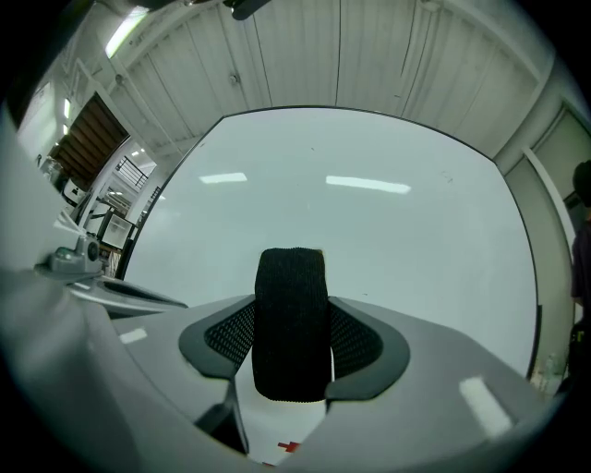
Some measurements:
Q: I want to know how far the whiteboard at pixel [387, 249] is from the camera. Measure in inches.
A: 6.9
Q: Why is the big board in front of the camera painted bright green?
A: It isn't green; it's white.
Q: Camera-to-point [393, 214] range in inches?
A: 7.5
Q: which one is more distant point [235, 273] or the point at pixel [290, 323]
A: point [235, 273]
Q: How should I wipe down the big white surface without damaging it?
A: Use a soft, clean cloth and gentle strokes, avoiding anything abrasive.
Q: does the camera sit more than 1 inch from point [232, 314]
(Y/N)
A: Y
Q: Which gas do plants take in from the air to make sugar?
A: Carbon dioxide
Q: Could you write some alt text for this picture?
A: A fisheye view from a gripper facing a large, blank white surface with a dark frame, with a workshop-like room behind it.
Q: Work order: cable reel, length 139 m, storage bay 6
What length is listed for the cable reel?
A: 139 m
